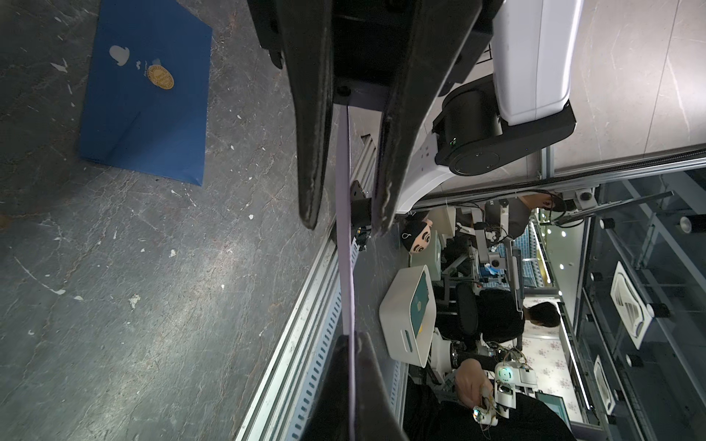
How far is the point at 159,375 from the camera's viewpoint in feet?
0.811

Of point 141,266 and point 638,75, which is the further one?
point 638,75

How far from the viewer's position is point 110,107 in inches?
9.50

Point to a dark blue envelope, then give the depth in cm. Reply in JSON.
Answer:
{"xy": [149, 106], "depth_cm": 27.1}

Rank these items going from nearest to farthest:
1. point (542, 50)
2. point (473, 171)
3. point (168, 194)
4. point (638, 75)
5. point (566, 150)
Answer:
point (542, 50), point (168, 194), point (473, 171), point (638, 75), point (566, 150)

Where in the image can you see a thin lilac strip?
[345,268]

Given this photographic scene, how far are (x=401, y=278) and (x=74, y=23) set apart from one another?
0.767m

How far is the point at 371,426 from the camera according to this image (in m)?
0.058

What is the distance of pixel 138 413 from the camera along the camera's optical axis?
23.0 cm

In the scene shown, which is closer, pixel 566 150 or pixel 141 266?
pixel 141 266

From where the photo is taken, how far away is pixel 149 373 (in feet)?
0.791

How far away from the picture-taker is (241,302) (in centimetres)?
33.5

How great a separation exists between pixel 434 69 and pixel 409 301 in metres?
0.645

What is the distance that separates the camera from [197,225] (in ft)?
0.979

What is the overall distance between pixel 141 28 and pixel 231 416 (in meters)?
0.435

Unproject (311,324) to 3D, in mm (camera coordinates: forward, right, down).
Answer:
(445, -74, 192)

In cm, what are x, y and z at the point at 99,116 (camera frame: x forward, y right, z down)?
(23.3, -23.9, -8.3)

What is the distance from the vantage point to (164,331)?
0.840 feet

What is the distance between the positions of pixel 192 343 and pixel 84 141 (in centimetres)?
21.4
